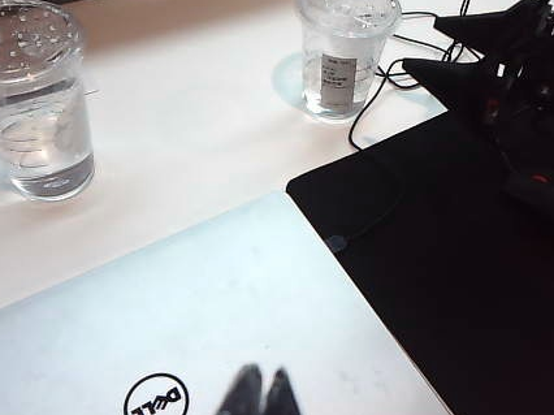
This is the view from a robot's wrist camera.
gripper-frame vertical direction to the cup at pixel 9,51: Down
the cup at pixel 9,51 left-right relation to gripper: Left
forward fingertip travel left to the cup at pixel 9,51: 32 centimeters
